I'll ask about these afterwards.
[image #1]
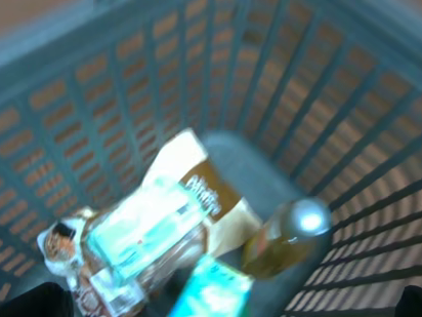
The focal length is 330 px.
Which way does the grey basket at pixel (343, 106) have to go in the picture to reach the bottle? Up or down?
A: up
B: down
B
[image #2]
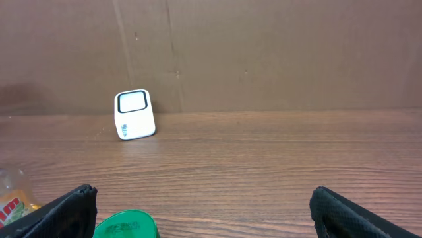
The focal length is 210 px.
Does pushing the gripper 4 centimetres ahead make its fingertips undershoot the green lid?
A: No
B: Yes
B
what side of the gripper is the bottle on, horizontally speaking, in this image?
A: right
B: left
B
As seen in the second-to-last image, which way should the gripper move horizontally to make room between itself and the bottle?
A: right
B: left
B
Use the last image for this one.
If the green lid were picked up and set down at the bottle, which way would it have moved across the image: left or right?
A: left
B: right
A
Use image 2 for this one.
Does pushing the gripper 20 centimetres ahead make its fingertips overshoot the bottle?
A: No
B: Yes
B
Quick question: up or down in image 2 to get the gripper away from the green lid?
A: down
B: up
B
